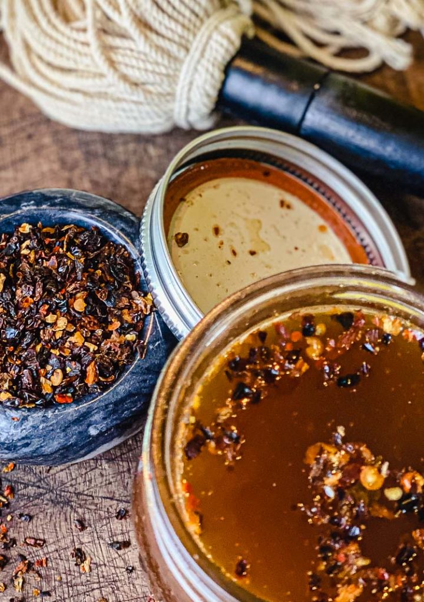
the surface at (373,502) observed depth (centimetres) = 21.2
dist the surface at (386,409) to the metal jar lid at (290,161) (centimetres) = 8.0
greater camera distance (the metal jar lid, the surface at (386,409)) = metal jar lid
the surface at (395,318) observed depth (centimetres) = 22.4
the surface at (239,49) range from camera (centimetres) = 25.0
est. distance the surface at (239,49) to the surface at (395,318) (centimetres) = 8.8
